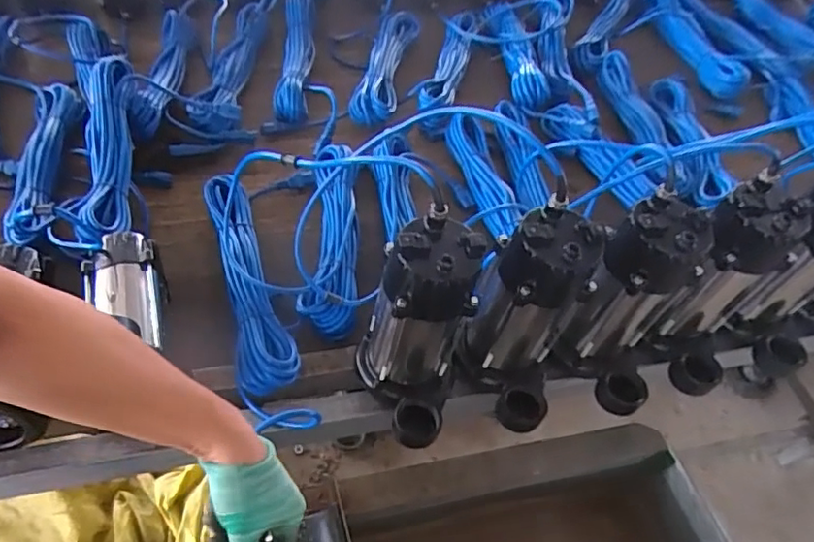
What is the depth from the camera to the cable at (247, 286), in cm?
77.9
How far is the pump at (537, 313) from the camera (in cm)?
67.1
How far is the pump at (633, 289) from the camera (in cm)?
69.0
